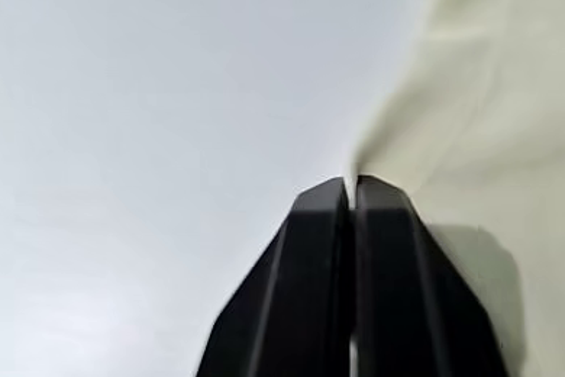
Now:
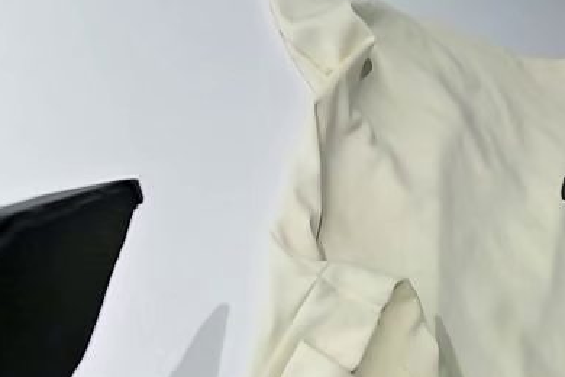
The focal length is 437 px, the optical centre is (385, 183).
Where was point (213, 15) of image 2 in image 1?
out of view
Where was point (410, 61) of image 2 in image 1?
out of view
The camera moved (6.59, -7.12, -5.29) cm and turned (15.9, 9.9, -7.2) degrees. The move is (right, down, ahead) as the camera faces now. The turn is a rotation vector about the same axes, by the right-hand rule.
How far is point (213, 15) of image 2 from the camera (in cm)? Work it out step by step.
In image 1: out of view, so can't triangulate
Depth by eye: about 26.9 cm
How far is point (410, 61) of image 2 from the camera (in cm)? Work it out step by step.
In image 1: out of view, so can't triangulate
Depth by eye: about 33.1 cm
